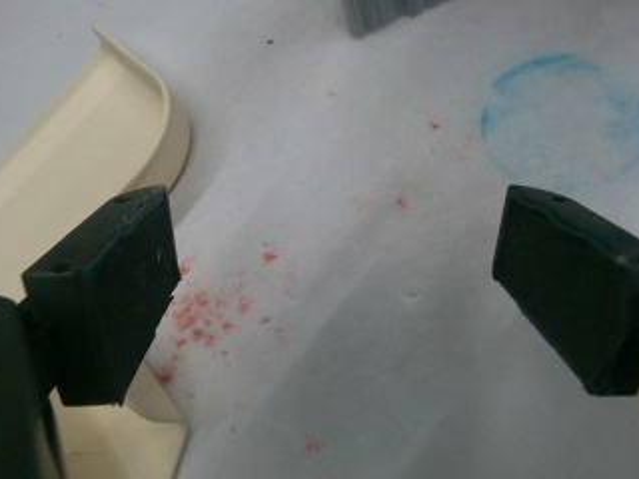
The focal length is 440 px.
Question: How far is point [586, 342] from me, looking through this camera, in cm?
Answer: 7.5 centimetres

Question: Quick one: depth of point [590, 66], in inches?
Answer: 5.3 inches

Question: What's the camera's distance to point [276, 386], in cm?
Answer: 12.6 centimetres

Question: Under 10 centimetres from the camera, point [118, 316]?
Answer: Yep

